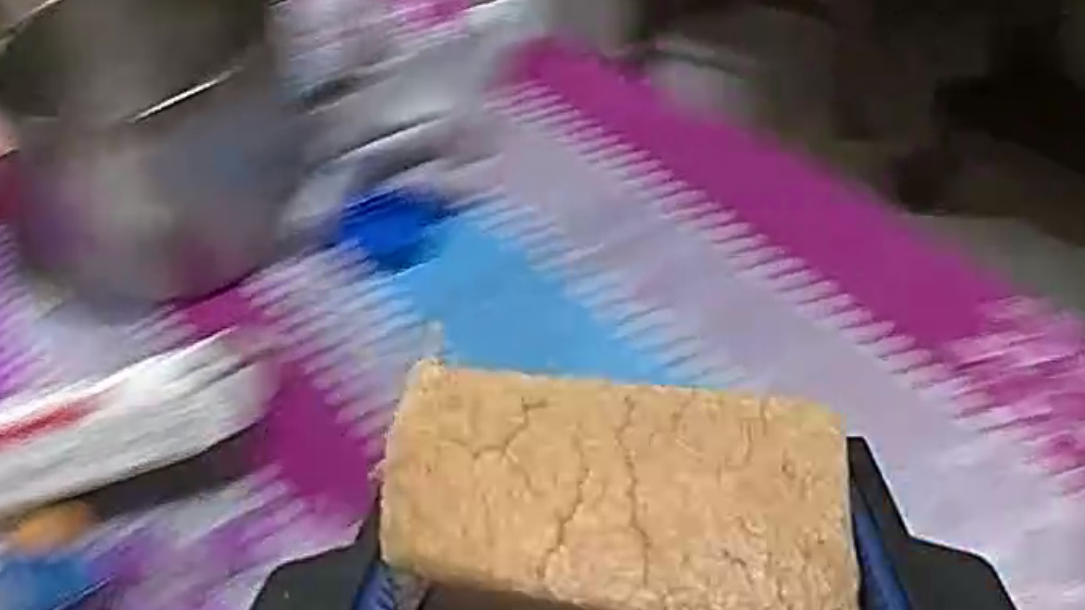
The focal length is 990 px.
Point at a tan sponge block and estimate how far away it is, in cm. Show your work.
Location: (620, 543)
Edge pixels: (379, 518), (857, 566)
Apparent size = sqrt((857 - 379)^2 + (566 - 518)^2) = 480 px
Actual size ≈ 4.9 cm
Depth = focal length * actual size / apparent size = 990 * 4.9 / 480 = 10.1 cm
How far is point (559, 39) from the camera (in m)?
0.50
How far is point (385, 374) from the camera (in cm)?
32.6
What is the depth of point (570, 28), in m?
1.86
